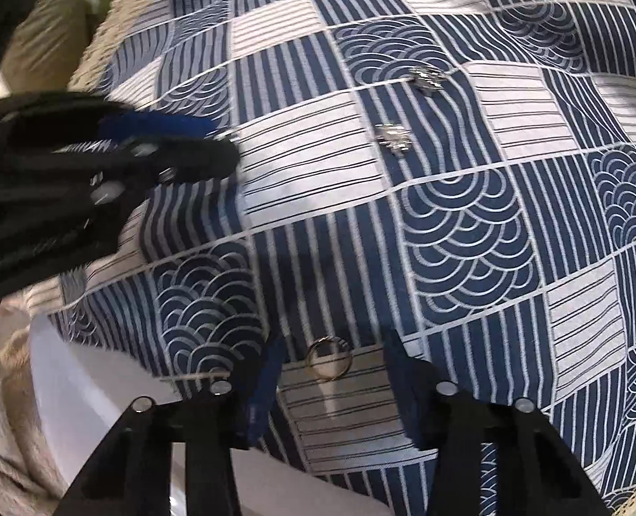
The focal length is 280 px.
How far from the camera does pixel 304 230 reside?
136mm

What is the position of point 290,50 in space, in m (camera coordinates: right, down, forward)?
(-0.022, -0.147, 0.154)

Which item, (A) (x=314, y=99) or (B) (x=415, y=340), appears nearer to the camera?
(B) (x=415, y=340)

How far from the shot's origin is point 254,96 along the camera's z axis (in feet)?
0.503

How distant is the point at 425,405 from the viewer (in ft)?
0.231

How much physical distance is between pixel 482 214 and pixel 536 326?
0.067 metres

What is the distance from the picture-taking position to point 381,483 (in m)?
0.113

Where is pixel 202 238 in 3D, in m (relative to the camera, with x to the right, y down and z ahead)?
(-0.066, -0.012, 0.147)

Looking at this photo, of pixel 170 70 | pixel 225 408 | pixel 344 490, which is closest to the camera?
pixel 225 408

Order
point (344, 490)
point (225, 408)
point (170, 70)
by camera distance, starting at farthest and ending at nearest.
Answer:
point (170, 70) > point (344, 490) > point (225, 408)

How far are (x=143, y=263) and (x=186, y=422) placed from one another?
0.419 feet

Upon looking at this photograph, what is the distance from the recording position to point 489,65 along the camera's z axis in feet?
0.406

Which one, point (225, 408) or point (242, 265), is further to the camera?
point (242, 265)

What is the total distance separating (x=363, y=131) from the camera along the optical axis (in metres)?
0.136

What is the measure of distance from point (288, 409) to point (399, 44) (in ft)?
0.772

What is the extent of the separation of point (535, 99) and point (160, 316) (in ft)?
0.931

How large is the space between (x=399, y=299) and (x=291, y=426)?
0.290 ft

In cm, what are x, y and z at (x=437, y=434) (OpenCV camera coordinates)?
(3.3, 5.0, 6.0)

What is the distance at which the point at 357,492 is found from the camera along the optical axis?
0.116 meters

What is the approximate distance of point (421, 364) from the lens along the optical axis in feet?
0.290

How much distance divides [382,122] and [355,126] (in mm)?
15

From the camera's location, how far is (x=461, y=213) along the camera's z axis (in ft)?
0.402

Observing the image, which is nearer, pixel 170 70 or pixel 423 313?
pixel 423 313
